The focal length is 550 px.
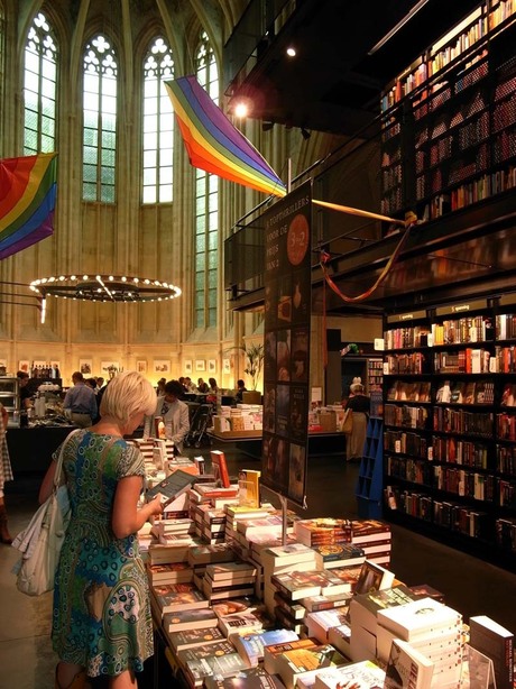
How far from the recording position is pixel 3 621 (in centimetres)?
367

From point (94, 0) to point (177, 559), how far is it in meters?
28.8

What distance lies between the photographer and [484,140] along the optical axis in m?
4.76

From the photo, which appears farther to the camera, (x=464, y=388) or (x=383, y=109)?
(x=383, y=109)

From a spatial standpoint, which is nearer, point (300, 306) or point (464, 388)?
point (300, 306)

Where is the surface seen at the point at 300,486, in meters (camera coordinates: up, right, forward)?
(-0.63, 0.19, 2.42)

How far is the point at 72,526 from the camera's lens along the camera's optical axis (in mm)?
1992

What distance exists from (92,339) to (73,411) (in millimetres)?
16749

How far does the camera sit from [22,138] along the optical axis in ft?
75.0

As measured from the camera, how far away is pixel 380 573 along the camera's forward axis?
2.10m

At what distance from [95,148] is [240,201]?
8889 millimetres

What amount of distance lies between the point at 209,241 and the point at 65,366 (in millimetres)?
8352

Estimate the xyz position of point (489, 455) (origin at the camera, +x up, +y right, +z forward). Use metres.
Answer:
(-1.03, 2.16, 5.10)

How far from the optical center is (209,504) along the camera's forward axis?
10.9 ft

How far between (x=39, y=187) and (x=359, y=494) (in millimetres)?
6087

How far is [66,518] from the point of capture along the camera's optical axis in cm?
202

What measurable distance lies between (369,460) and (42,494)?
498 centimetres

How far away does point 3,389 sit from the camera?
36.8ft

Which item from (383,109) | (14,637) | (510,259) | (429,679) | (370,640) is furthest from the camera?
(383,109)

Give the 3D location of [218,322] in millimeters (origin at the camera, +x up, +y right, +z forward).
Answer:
(923, -1680, 23016)

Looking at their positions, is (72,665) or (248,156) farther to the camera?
(248,156)

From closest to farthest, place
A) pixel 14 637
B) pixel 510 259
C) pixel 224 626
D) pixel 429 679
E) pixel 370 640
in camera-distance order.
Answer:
pixel 429 679 → pixel 370 640 → pixel 224 626 → pixel 14 637 → pixel 510 259

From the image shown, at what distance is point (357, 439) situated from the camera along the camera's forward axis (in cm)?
1021
